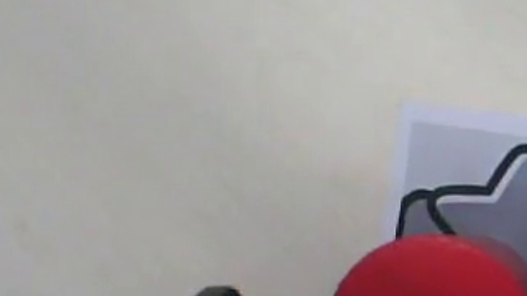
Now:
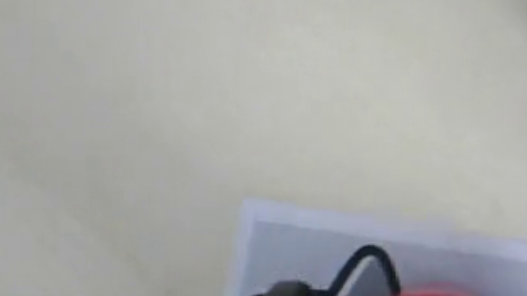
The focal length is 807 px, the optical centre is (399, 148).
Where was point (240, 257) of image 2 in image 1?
[401, 155]
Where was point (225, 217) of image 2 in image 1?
[387, 119]
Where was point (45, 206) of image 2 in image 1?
[221, 109]
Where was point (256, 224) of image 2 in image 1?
[415, 125]
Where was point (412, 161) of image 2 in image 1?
out of view
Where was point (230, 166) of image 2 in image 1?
[390, 71]
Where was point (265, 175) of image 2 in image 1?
[423, 79]
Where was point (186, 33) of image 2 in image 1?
out of view
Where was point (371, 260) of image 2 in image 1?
out of view
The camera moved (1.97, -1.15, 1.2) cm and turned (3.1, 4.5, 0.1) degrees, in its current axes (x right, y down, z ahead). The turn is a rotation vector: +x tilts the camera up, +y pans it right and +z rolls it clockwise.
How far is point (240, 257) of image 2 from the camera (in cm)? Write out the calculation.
Same point in image 1: (401, 155)
Lens distortion: small
Corrected for the turn = (401, 155) rotated by (-3.1, -4.5, -0.1) degrees = (337, 199)
Parallax in x = 337 - 240 = 97 px
Pixels from centre = 337 - 399 = -62 px
Depth = (focal length · move right - pixels from centre · move ahead) / parallax = (807 · 1.97 - (-62) · 1.2) / 97 = (1589.79 - (-74.4)) / 97 = 1664.19 / 97 = 17.2 cm
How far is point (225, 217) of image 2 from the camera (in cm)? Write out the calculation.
Same point in image 1: (387, 119)
Lens distortion: small
Corrected for the turn = (387, 119) rotated by (-3.1, -4.5, -0.1) degrees = (323, 163)
Parallax in x = 323 - 225 = 98 px
Pixels from centre = 323 - 399 = -76 px
Depth = (focal length · move right - pixels from centre · move ahead) / parallax = (807 · 1.97 - (-76) · 1.2) / 98 = (1589.79 - (-91.2)) / 98 = 1680.99 / 98 = 17.2 cm
